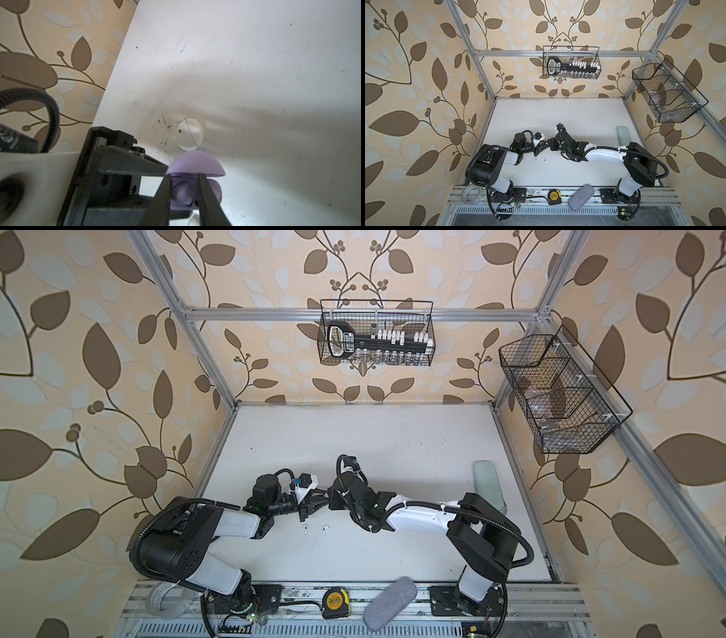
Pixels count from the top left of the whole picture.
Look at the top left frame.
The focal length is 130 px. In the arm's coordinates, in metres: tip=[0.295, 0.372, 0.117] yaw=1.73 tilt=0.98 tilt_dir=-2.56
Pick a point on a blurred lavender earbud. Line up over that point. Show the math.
Blurred lavender earbud: at (182, 192)
Spot straight below the gripper: (183, 181)
Gap right in the image ≈ 0.000 m
Gap up in the image ≈ -0.006 m
Image right, in the arm's axes = (cos(yaw), sin(yaw)) = (cos(1.73), sin(1.73)) = (-0.159, 0.987)
Image up, in the arm's axes = (-sin(yaw), cos(yaw)) = (-0.987, -0.159)
Move = gap right · image right + gap up · image up = 0.000 · (-0.159, 0.987) + (-0.006) · (-0.987, -0.159) = (0.006, 0.001) m
Target = tip + move = (0.295, 0.372) + (0.006, 0.001) = (0.301, 0.373) m
Distance to move = √(0.006² + 0.001²) = 0.006 m
Already lined up (within 0.02 m)? 0.006 < 0.02, so yes
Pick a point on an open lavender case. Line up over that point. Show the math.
Open lavender case: at (195, 163)
Spot straight below the gripper: (183, 181)
Gap right in the image ≈ 0.010 m
Gap up in the image ≈ 0.012 m
Image right, in the arm's axes = (cos(yaw), sin(yaw)) = (cos(1.73), sin(1.73)) = (-0.159, 0.987)
Image up, in the arm's axes = (-sin(yaw), cos(yaw)) = (-0.987, -0.159)
Move = gap right · image right + gap up · image up = 0.010 · (-0.159, 0.987) + 0.012 · (-0.987, -0.159) = (-0.013, 0.008) m
Target = tip + move = (0.295, 0.372) + (-0.013, 0.008) = (0.282, 0.380) m
Distance to move = √((-0.013)² + 0.008²) = 0.015 m
Already lined up (within 0.02 m)? 0.015 < 0.02, so yes
